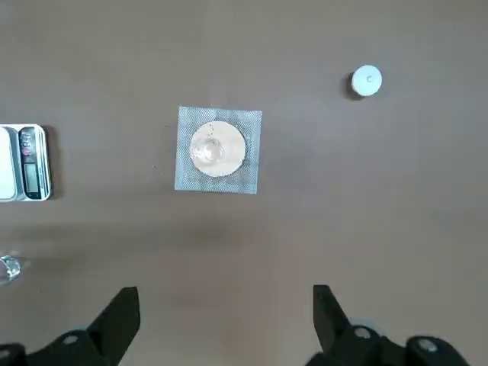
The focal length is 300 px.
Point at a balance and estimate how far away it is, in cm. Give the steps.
Location: (24, 163)
Edge pixels: (25, 124), (25, 200)
Span in pixels = 200 − 124 = 76 px
Physical span ≈ 14.8 cm
Distance from the camera = focal length × physical span ÷ span in pixels = 300 × 14.8 ÷ 76 = 58.4 cm
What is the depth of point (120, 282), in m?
0.610
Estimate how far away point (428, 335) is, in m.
0.595
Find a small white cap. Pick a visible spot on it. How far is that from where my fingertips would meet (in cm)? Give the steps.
Where the fingertips would meet: pixel (228, 287), depth ≈ 15.6 cm
Small white cap: pixel (367, 78), depth ≈ 51.5 cm
Ahead = object depth − fingertip depth = 51.5 − 15.6 = 35.9 cm
Right of the fingertips ≈ 22.3 cm
Down from the fingertips ≈ -24.1 cm
Distance = √(ahead² + right² + down²) = √(35.9² + 22.3² + (-24.1)²) = 48.7 cm
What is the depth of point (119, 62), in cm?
55.9
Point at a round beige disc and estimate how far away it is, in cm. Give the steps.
Location: (217, 145)
Edge pixels: (190, 149), (245, 149)
Span in pixels = 245 − 190 = 55 px
Physical span ≈ 8.1 cm
Distance from the camera = focal length × physical span ÷ span in pixels = 300 × 8.1 ÷ 55 = 44.2 cm
